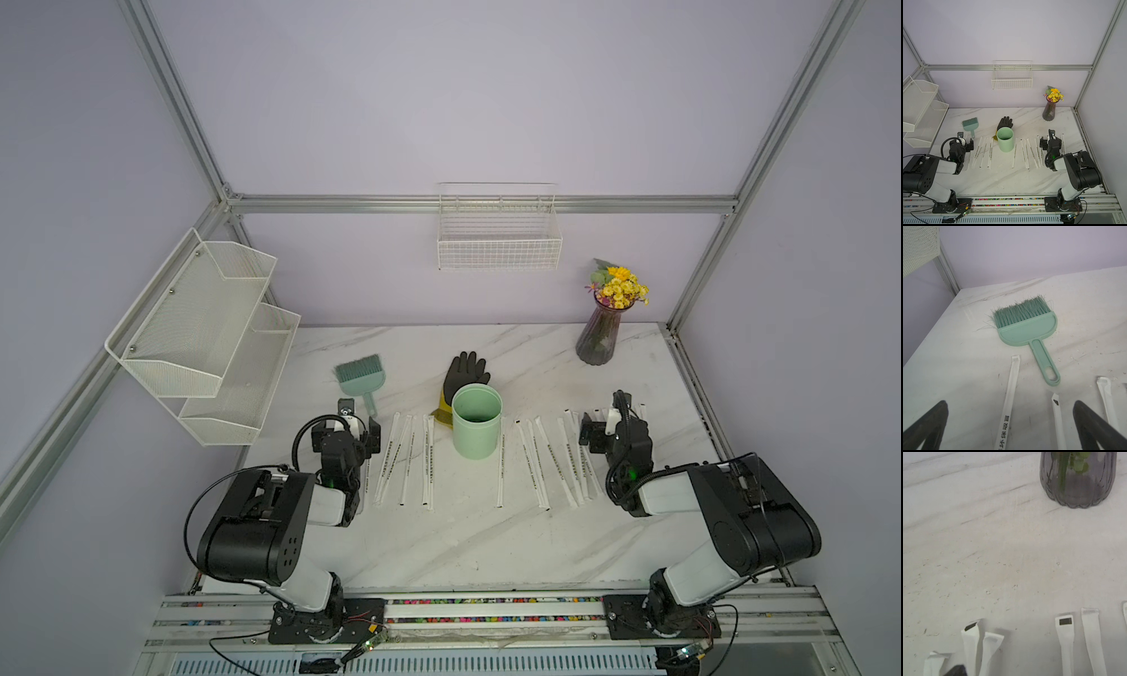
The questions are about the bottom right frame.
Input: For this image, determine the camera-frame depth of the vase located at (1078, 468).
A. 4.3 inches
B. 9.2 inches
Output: B. 9.2 inches
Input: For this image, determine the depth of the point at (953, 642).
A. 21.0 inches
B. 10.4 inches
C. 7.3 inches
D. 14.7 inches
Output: C. 7.3 inches
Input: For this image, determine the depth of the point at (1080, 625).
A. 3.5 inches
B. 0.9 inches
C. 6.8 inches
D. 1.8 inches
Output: C. 6.8 inches
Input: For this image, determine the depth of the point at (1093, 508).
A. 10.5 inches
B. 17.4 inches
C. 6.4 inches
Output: A. 10.5 inches
